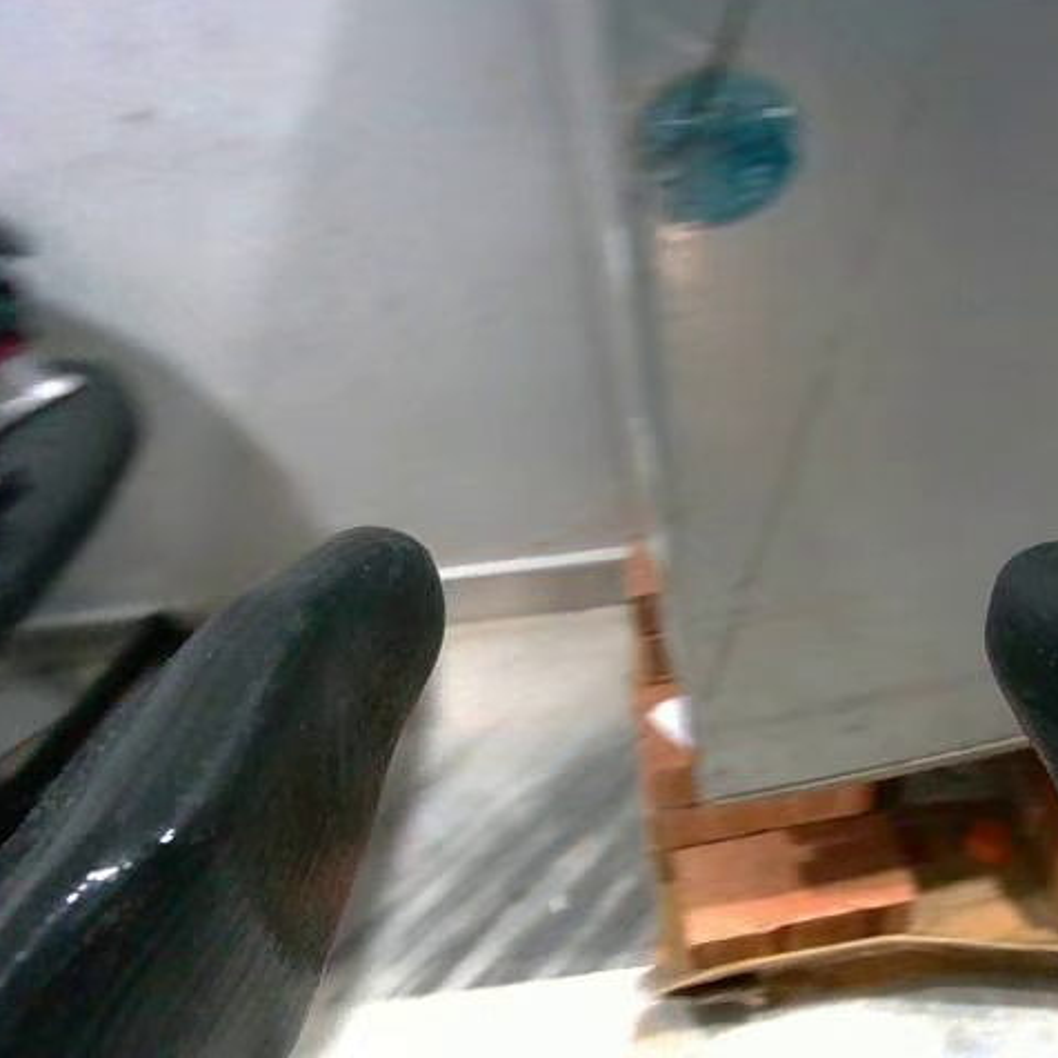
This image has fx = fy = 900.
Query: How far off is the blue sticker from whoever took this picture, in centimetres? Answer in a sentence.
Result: The distance from the camera to the blue sticker is 39.7 centimeters.
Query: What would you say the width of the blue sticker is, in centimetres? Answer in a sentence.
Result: The blue sticker is roughly 7.1 centimeters across.
